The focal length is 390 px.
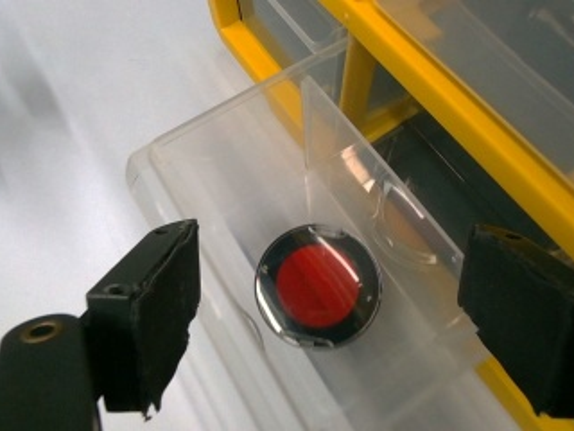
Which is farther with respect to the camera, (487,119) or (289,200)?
(289,200)

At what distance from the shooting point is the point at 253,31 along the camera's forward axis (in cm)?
26.4

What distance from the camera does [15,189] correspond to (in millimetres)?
258

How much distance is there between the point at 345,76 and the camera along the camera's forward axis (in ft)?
0.562

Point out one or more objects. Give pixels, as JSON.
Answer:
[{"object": "drawer", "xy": [207, 169]}]

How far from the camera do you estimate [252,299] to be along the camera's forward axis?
8.75 inches

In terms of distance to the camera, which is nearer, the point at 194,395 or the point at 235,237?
the point at 194,395

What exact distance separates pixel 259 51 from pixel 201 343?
190 millimetres

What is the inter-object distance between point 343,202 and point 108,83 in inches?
7.70

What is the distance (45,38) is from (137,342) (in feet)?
1.113

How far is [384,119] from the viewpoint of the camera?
228mm

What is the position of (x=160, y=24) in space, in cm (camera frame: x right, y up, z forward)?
(-10.1, 15.2, 31.0)

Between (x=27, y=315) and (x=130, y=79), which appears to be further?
(x=130, y=79)

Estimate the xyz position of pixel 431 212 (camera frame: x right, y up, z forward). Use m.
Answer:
(0.087, 0.002, 0.233)

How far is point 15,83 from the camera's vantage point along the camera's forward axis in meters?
0.293

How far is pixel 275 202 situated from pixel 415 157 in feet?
0.301

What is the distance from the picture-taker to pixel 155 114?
0.908ft

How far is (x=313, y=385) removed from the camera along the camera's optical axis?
0.663 feet
